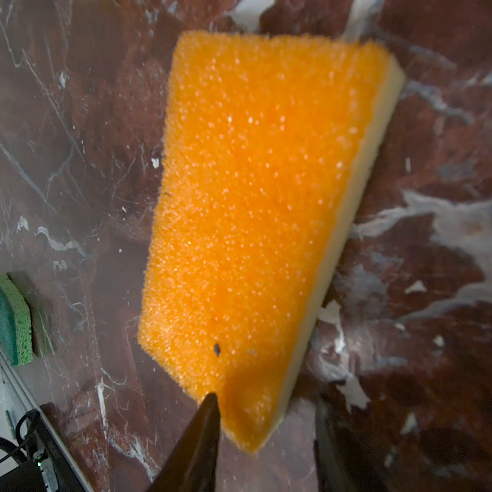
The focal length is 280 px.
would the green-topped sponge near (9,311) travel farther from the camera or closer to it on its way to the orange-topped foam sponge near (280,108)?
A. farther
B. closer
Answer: B
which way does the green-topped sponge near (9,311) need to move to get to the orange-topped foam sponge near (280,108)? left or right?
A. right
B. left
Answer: A
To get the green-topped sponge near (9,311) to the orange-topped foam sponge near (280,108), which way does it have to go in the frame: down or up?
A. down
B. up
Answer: B
